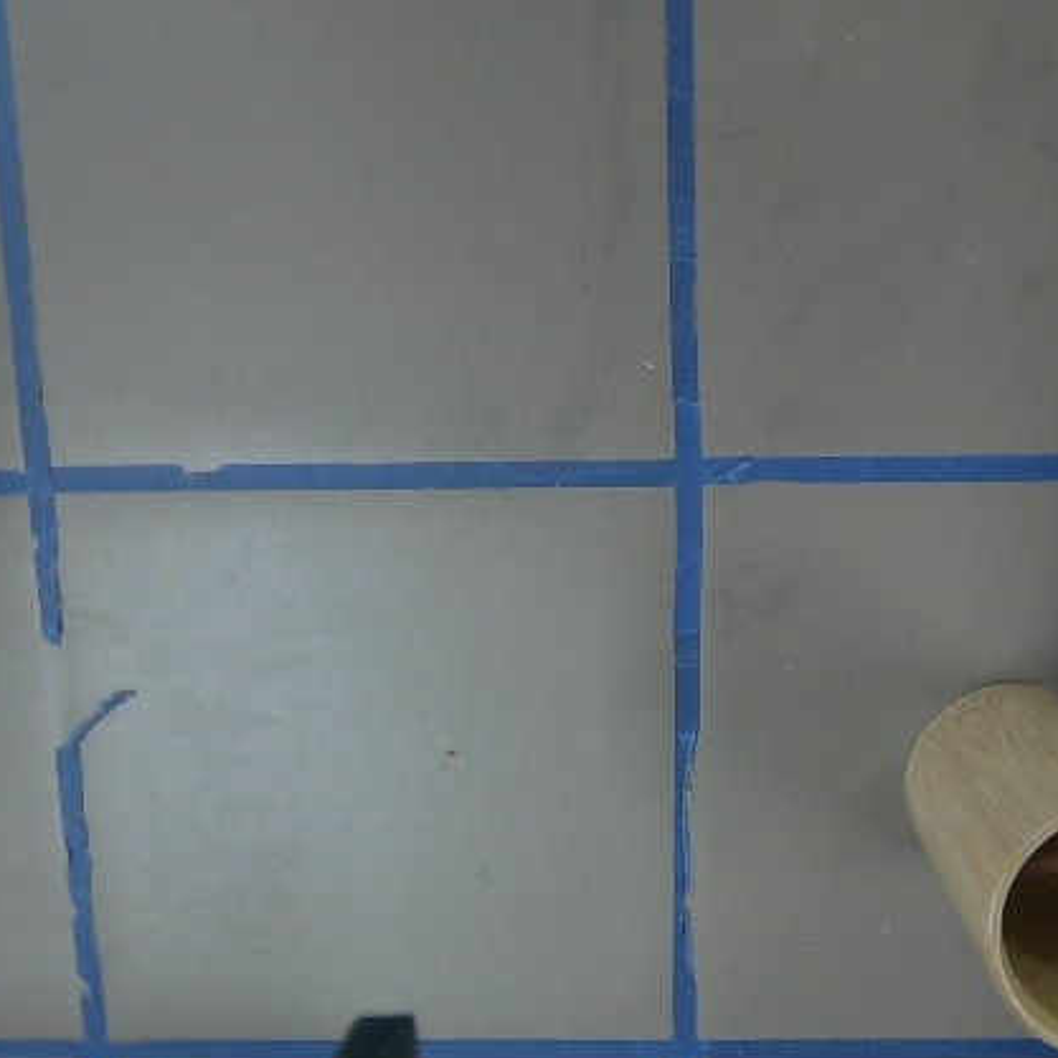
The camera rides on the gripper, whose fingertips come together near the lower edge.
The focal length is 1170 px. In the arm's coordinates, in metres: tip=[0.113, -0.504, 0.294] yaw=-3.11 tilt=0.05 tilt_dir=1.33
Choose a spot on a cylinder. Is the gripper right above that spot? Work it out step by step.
Cylinder: pixel (1018, 775)
Spot straight below the gripper: (724, 654)
Gap right in the image ≈ 0.090 m
Gap up in the image ≈ -0.024 m
Image right, in the arm's axes = (cos(yaw), sin(yaw)) = (cos(-3.11), sin(-3.11)) = (-1.000, -0.032)
Image up, in the arm's axes = (-sin(yaw), cos(yaw)) = (0.032, -1.000)
Move = gap right · image right + gap up · image up = 0.090 · (-1.000, -0.032) + (-0.024) · (0.032, -1.000) = (-0.091, 0.021) m
New position = tip + move = (0.113, -0.504) + (-0.091, 0.021) = (0.022, -0.483) m
Length of the move = √((-0.091)² + 0.021²) = 0.093 m
Lined up (within 0.02 m)? 0.093 ≥ 0.02, so no
